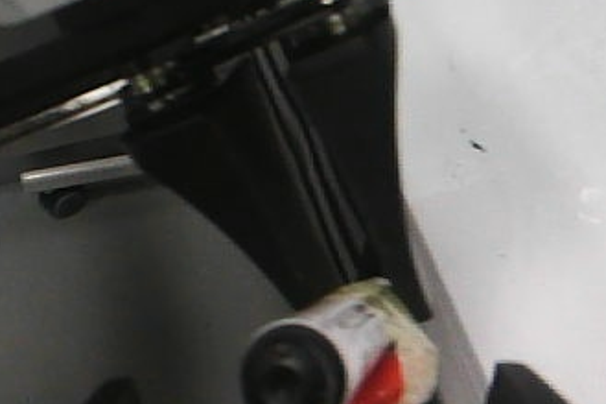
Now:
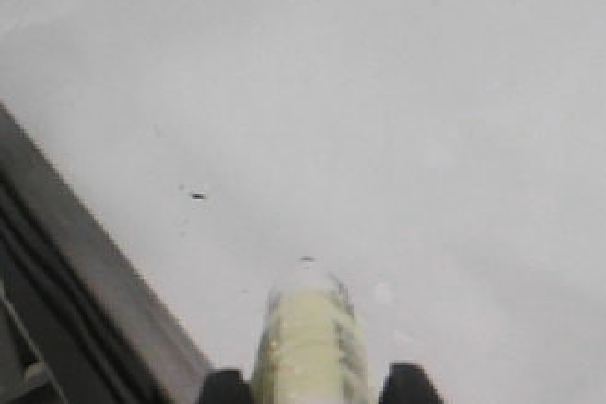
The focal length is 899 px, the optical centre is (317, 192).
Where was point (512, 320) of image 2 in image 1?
out of view
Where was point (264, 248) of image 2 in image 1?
[528, 221]
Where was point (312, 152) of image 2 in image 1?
[604, 148]
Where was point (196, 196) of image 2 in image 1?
[475, 145]
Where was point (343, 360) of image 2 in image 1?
moved
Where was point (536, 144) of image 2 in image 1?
out of view
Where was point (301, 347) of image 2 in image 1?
moved
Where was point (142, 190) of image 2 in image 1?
[424, 116]
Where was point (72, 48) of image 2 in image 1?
out of view
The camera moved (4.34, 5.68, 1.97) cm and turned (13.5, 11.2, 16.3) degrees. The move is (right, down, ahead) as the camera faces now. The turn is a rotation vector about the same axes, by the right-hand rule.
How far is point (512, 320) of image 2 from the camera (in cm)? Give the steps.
In image 1: out of view, so can't triangulate
Depth by eye: about 25.8 cm
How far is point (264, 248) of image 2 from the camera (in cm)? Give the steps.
In image 1: (528, 221)
Lens distortion: small
With the camera's turn undone = (528, 221) rotated by (-13.5, -11.2, -16.3) degrees = (383, 396)
Shift in y = 396 - 248 = 148 px
Pixels from centre = 396 - 192 = 204 px
Depth = (focal length * move down - pixels from centre * move ahead) / shift = (899 * 5.68 - 204 * 1.97) / 148 = (5106.32 - 401.88) / 148 = 4704.44 / 148 = 31.8 cm
